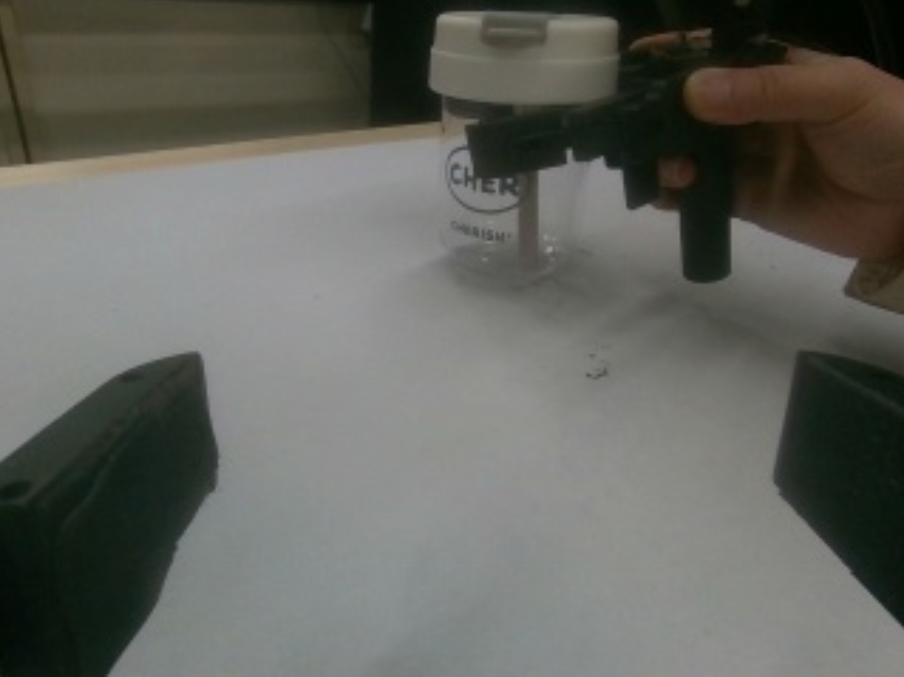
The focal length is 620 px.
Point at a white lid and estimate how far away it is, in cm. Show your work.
Location: (511, 58)
Edge pixels: (432, 58), (619, 58)
Span in the image = 619 - 432 = 187 px
Actual span ~ 7.7 cm
Distance from the camera = focal length * actual span / span in the image = 620 * 7.7 / 187 = 25.5 cm
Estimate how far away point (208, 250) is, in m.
0.320
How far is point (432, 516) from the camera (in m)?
0.188
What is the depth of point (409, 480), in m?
0.200
